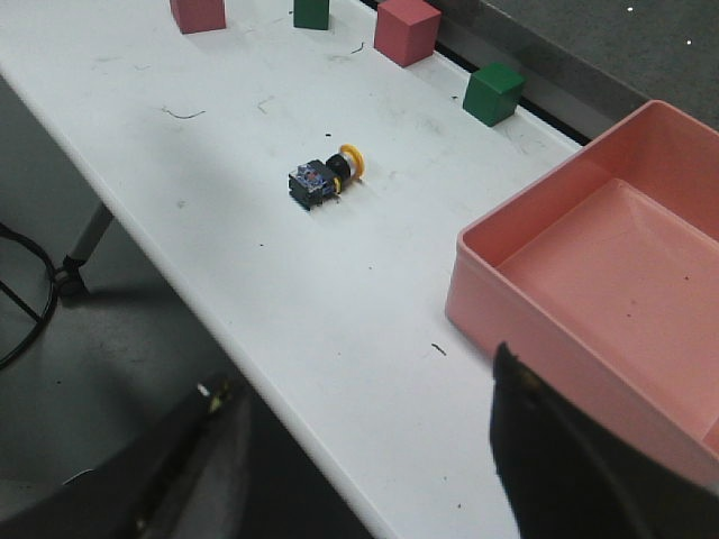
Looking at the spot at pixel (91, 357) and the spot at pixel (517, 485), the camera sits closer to the spot at pixel (517, 485).
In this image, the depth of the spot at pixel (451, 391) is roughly 0.459 meters.
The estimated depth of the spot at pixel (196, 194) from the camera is 0.564 meters.
